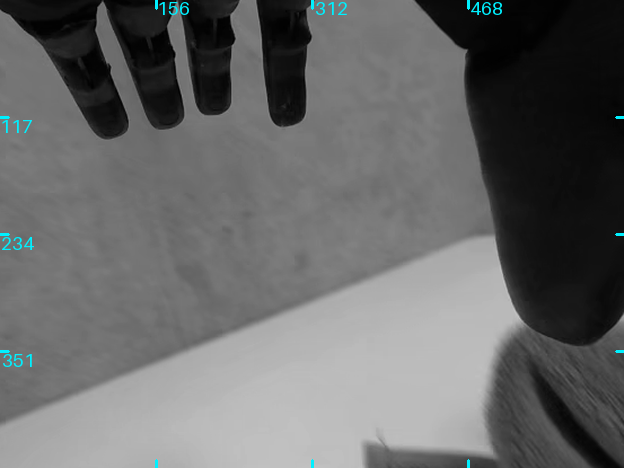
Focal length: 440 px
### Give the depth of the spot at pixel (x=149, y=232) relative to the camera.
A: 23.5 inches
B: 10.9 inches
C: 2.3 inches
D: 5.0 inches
A: 23.5 inches

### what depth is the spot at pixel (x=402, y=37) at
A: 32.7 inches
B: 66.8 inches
A: 32.7 inches

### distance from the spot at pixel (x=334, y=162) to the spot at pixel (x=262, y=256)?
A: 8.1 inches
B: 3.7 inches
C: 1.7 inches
A: 8.1 inches

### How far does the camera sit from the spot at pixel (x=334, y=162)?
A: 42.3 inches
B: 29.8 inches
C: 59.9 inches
B: 29.8 inches

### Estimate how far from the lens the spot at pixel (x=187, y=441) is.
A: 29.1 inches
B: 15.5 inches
B: 15.5 inches

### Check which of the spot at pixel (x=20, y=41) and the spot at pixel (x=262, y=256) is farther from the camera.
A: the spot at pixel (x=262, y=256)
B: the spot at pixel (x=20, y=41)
A: the spot at pixel (x=262, y=256)

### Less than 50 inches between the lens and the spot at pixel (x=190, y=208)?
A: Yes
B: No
A: Yes

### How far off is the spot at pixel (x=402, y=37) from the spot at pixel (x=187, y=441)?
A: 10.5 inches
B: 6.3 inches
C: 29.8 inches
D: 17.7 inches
C: 29.8 inches

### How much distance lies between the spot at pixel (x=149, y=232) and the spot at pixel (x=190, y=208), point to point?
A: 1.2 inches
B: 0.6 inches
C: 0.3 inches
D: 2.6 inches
D: 2.6 inches

